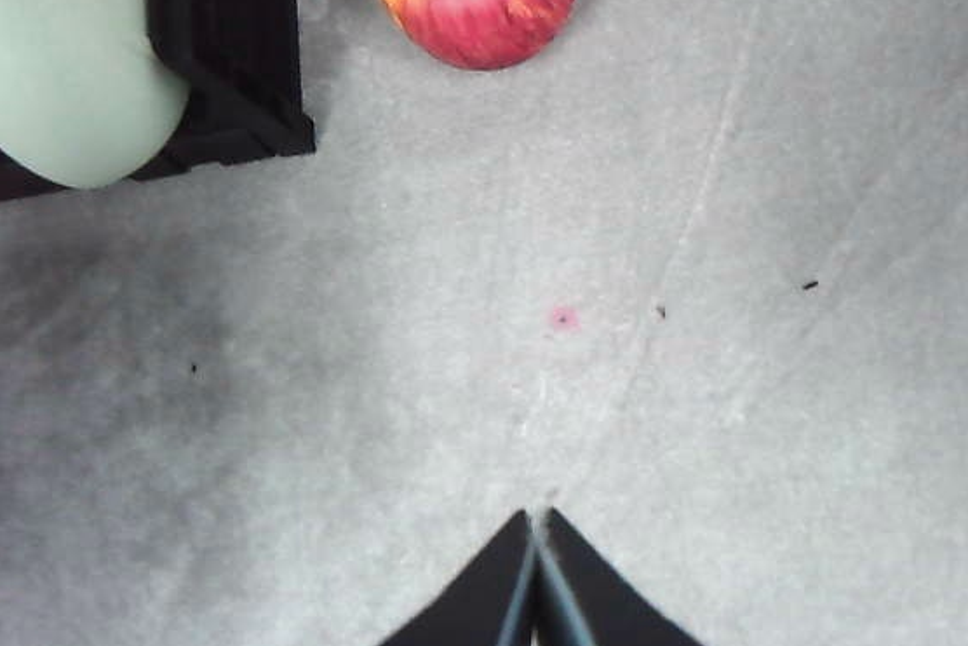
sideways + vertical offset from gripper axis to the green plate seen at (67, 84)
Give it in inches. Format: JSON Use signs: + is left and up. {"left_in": 5.2, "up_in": 2.7}
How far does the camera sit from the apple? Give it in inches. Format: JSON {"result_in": 10.2}
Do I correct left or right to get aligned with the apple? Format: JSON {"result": "left"}
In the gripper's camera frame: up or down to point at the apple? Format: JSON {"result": "up"}
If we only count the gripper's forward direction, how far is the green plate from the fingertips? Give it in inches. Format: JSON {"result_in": 4.7}
